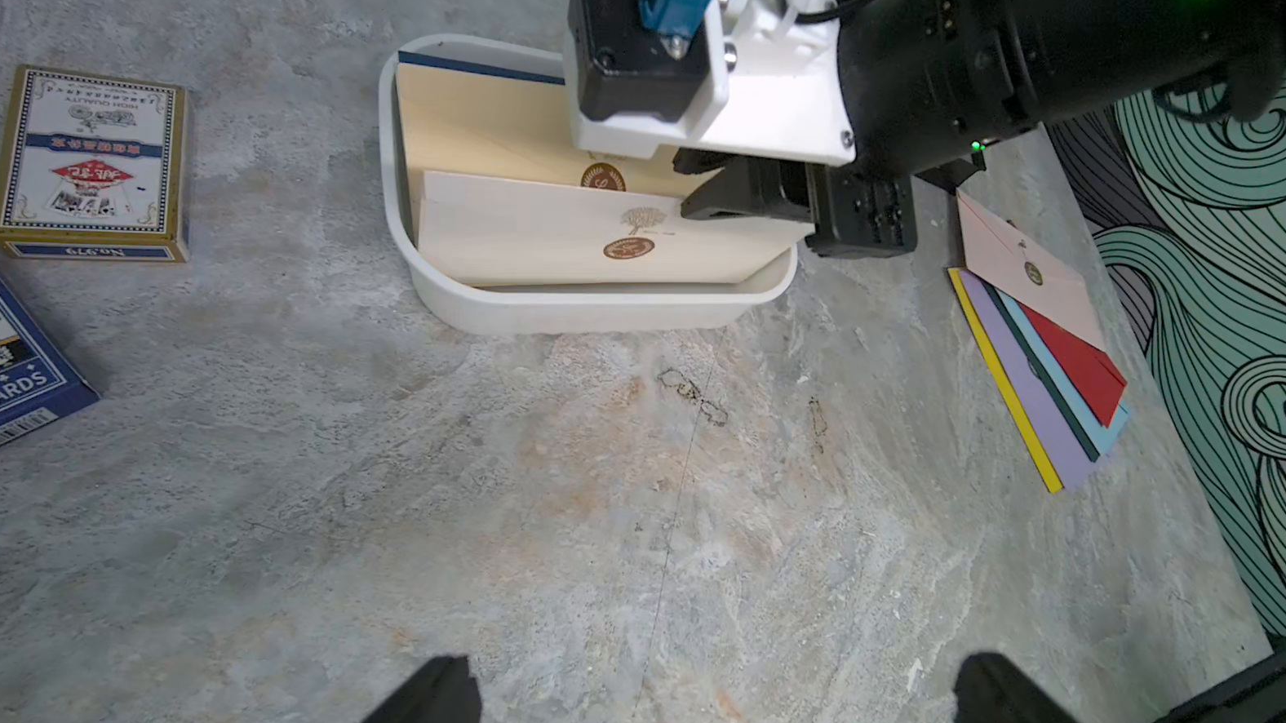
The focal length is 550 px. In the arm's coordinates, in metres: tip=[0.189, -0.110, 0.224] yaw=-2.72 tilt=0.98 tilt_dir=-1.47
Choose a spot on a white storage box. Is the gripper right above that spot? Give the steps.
White storage box: pixel (462, 305)
Spot straight below the gripper: (529, 653)
Error right in the picture ≈ -0.060 m
Error up in the picture ≈ 0.151 m
Picture right, in the arm's axes = (cos(yaw), sin(yaw)) = (cos(-2.72), sin(-2.72)) = (-0.912, -0.409)
Picture up, in the arm's axes = (-sin(yaw), cos(yaw)) = (0.409, -0.912)
Move = error right × picture right + error up × picture up = -0.060 × (-0.912, -0.409) + 0.151 × (0.409, -0.912) = (0.116, -0.113) m
Target = tip + move = (0.189, -0.110) + (0.116, -0.113) = (0.305, -0.223) m
Distance to move = √(0.116² + (-0.113)²) = 0.162 m
Lined up (within 0.02 m)? 0.162 ≥ 0.02, so no
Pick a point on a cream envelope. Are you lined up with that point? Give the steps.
Cream envelope: pixel (500, 230)
Spot straight below the gripper: (529, 653)
Error right in the picture ≈ -0.048 m
Error up in the picture ≈ 0.172 m
Picture right, in the arm's axes = (cos(yaw), sin(yaw)) = (cos(-2.72), sin(-2.72)) = (-0.912, -0.409)
Picture up, in the arm's axes = (-sin(yaw), cos(yaw)) = (0.409, -0.912)
Move = error right × picture right + error up × picture up = -0.048 × (-0.912, -0.409) + 0.172 × (0.409, -0.912) = (0.114, -0.137) m
Target = tip + move = (0.189, -0.110) + (0.114, -0.137) = (0.303, -0.247) m
Distance to move = √(0.114² + (-0.137)²) = 0.178 m
Lined up (within 0.02 m)? 0.178 ≥ 0.02, so no
